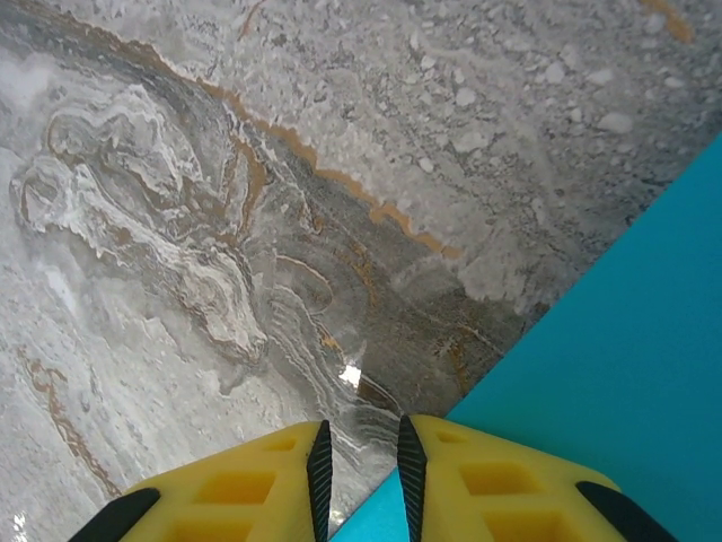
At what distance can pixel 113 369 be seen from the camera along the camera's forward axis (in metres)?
0.135

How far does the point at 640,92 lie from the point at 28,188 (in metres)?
0.163

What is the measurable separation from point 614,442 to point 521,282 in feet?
0.096

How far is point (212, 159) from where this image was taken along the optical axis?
0.342ft

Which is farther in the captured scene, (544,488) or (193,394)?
(193,394)

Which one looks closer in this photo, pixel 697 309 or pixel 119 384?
pixel 697 309

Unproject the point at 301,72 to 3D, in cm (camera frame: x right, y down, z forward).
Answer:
(-1.3, -4.1, 9.0)

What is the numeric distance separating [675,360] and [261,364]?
0.277 ft

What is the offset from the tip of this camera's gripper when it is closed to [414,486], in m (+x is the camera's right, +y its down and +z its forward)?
(0.008, 0.003, -0.015)

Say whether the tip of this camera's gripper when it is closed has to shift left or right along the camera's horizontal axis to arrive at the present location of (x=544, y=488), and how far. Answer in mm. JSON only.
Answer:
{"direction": "right", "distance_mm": 25}

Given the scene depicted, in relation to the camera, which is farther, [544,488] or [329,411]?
[329,411]

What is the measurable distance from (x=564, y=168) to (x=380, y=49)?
40 millimetres

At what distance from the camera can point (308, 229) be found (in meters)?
0.096

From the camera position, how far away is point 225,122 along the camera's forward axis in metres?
0.101

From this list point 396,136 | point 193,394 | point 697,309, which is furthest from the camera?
point 193,394

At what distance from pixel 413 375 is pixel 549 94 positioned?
58 millimetres

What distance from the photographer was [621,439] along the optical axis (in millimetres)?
69

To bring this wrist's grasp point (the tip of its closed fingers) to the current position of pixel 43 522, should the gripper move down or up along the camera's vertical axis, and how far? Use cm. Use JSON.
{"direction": "down", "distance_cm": 6.3}

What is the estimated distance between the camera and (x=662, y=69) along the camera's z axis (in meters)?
0.065

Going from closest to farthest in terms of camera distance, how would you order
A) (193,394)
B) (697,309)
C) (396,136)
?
(697,309), (396,136), (193,394)

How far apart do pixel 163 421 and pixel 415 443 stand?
86mm

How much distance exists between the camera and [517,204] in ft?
0.253

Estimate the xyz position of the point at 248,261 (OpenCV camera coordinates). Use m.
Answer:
(-0.027, -0.002, 0.105)

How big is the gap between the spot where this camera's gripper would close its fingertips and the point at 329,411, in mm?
13

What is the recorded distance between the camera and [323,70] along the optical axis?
3.47 inches

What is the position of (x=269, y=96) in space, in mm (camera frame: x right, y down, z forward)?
(-20, -38, 95)

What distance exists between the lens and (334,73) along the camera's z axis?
3.44 inches
